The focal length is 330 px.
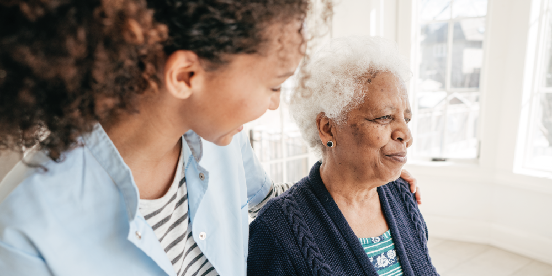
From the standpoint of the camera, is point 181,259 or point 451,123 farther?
point 451,123

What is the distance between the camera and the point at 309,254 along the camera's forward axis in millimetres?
1174

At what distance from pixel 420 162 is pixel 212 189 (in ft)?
9.91

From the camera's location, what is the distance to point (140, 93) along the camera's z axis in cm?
67

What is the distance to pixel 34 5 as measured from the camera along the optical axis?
50 centimetres

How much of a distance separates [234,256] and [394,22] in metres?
3.15

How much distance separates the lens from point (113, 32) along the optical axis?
0.55 metres

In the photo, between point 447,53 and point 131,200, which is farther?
point 447,53

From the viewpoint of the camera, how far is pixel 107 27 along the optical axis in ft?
1.77

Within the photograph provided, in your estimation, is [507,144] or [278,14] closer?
[278,14]

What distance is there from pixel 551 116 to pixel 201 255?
3370 mm

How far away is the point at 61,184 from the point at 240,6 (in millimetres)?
495

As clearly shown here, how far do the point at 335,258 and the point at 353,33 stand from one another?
8.60ft

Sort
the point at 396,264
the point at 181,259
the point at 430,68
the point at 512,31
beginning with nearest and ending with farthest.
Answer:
the point at 181,259
the point at 396,264
the point at 512,31
the point at 430,68

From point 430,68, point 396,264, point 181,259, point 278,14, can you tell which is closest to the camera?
point 278,14

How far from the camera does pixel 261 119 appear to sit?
3086mm

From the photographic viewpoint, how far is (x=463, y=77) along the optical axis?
3289mm

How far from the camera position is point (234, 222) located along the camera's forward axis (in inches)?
41.6

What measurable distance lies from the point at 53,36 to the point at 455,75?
3563 millimetres

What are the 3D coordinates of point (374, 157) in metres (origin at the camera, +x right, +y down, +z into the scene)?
(0.38, 0.08, 1.27)

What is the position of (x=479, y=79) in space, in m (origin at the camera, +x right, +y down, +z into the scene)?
(1.96, -0.57, 3.20)

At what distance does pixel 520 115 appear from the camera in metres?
2.94

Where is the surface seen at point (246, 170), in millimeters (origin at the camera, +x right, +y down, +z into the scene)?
(-115, 128, 1294)
